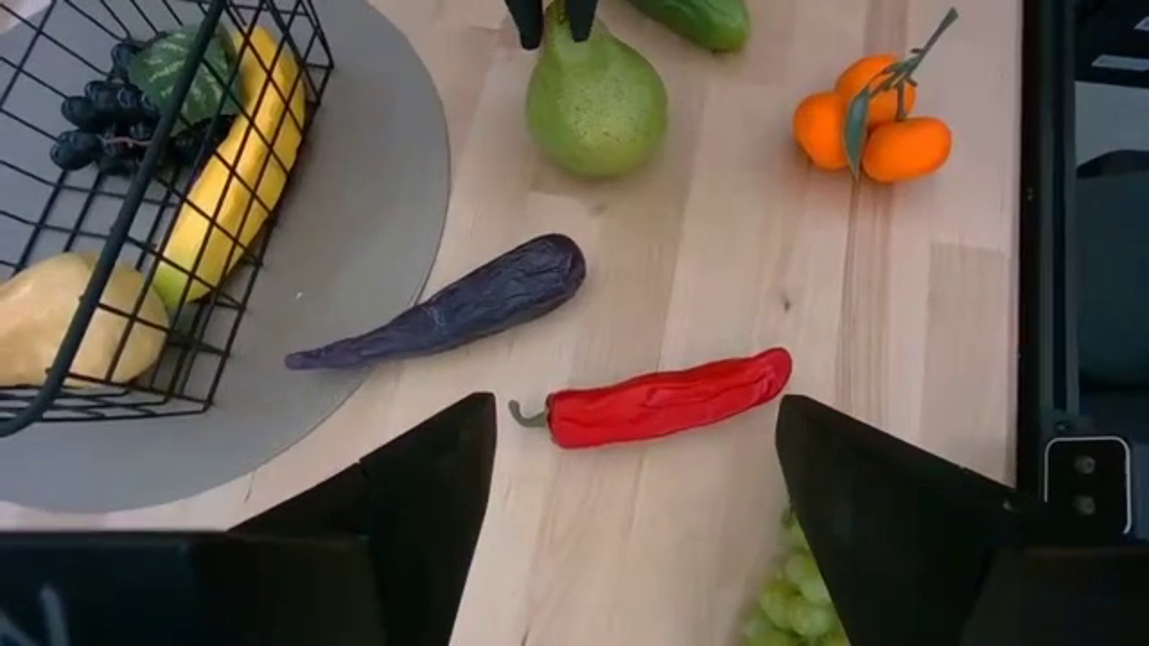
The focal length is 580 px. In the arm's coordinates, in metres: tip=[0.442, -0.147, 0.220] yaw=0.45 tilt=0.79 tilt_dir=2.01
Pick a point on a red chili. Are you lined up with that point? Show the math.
Red chili: pixel (659, 404)
Spot straight below the gripper: (598, 540)
Error right in the image ≈ 0.030 m
Error up in the image ≈ 0.060 m
Image right, in the arm's axes = (cos(yaw), sin(yaw)) = (cos(0.45), sin(0.45)) = (0.900, 0.435)
Image up, in the arm's axes = (-sin(yaw), cos(yaw)) = (-0.435, 0.900)
Move = error right × image right + error up × image up = 0.030 × (0.900, 0.435) + 0.060 × (-0.435, 0.900) = (0.001, 0.067) m
New position = tip + move = (0.442, -0.147) + (0.001, 0.067) = (0.443, -0.080) m
Length of the move = √(0.001² + 0.067²) = 0.067 m
Lined up (within 0.02 m)? 0.067 ≥ 0.02, so no
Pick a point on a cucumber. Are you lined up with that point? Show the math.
Cucumber: pixel (711, 29)
Spot straight below the gripper: (598, 540)
Error right in the image ≈ 0.071 m
Error up in the image ≈ 0.288 m
Image right, in the arm's axes = (cos(yaw), sin(yaw)) = (cos(0.45), sin(0.45)) = (0.900, 0.435)
Image up, in the arm's axes = (-sin(yaw), cos(yaw)) = (-0.435, 0.900)
Move = error right × image right + error up × image up = 0.071 × (0.900, 0.435) + 0.288 × (-0.435, 0.900) = (-0.061, 0.290) m
New position = tip + move = (0.442, -0.147) + (-0.061, 0.290) = (0.381, 0.143) m
Length of the move = √((-0.061)² + 0.290²) = 0.296 m
Lined up (within 0.02 m)? 0.296 ≥ 0.02, so no
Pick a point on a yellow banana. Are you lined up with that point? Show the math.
Yellow banana: pixel (218, 196)
Spot straight below the gripper: (598, 540)
Error right in the image ≈ -0.209 m
Error up in the image ≈ 0.172 m
Image right, in the arm's axes = (cos(yaw), sin(yaw)) = (cos(0.45), sin(0.45)) = (0.900, 0.435)
Image up, in the arm's axes = (-sin(yaw), cos(yaw)) = (-0.435, 0.900)
Move = error right × image right + error up × image up = -0.209 × (0.900, 0.435) + 0.172 × (-0.435, 0.900) = (-0.263, 0.064) m
New position = tip + move = (0.442, -0.147) + (-0.263, 0.064) = (0.179, -0.083) m
Length of the move = √((-0.263)² + 0.064²) = 0.271 m
Lined up (within 0.02 m)? 0.271 ≥ 0.02, so no
